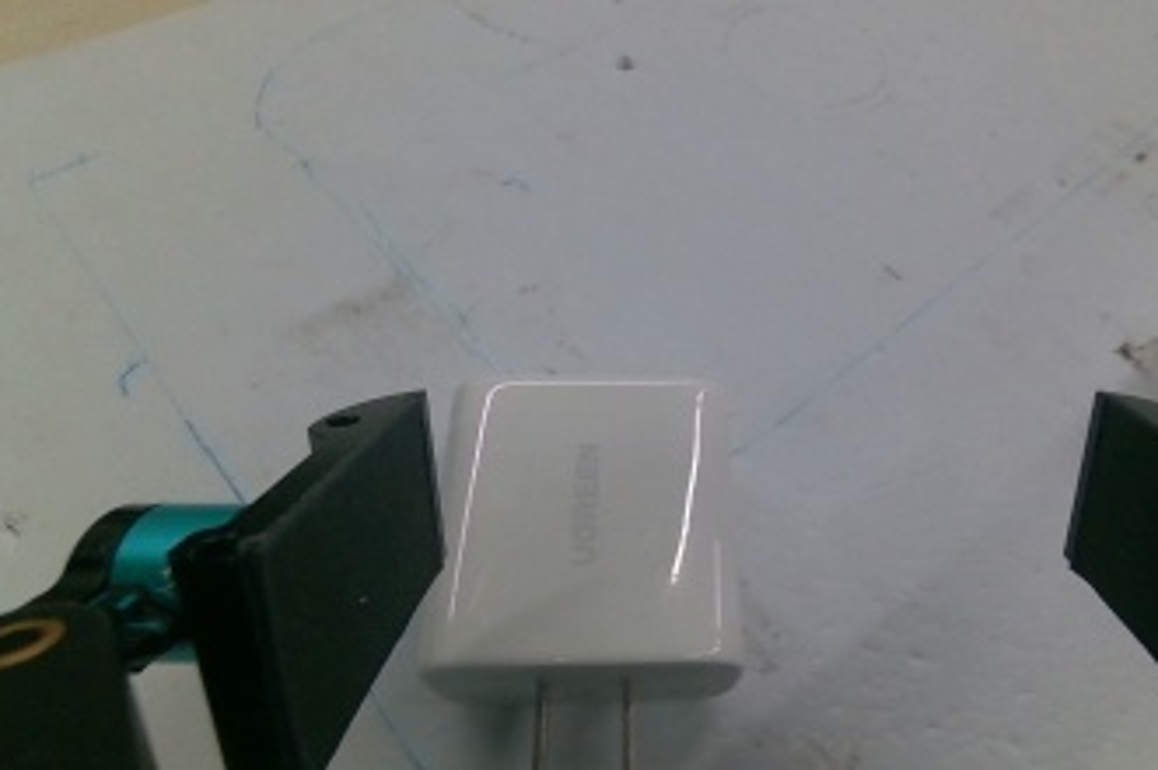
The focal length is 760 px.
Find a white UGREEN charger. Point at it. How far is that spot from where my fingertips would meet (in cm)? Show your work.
Where the fingertips would meet: at (754, 463), depth ≈ 11.2 cm
White UGREEN charger: at (585, 614), depth ≈ 11.0 cm
Ahead = object depth - fingertip depth = 11.0 - 11.2 = -0.2 cm
Right of the fingertips ≈ -2.5 cm
Down from the fingertips ≈ 2.2 cm
Distance = √(ahead² + right² + down²) = √((-0.2)² + (-2.5)² + 2.2²) = 3.3 cm
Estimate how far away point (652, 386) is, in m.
0.13
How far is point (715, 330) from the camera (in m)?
0.17
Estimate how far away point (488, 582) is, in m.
0.10
